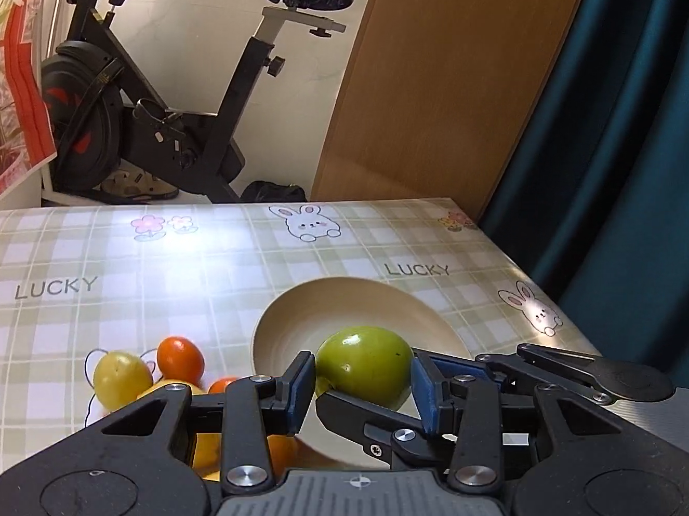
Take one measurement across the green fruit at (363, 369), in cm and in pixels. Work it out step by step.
Physical span: about 2.9 cm
Endpoints: (358, 397), (372, 326)
Apparent span = sqrt((372 - 358)^2 + (397 - 326)^2) = 72 px
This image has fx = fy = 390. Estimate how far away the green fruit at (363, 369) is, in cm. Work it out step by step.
Distance = focal length * physical span / apparent span = 390 * 2.9 / 72 = 15.7 cm
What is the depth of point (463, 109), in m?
0.590
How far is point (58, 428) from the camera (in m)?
0.202
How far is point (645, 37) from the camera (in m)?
0.381
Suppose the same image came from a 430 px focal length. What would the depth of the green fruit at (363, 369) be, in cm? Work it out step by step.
Distance = focal length * physical span / apparent span = 430 * 2.9 / 72 = 17.3 cm
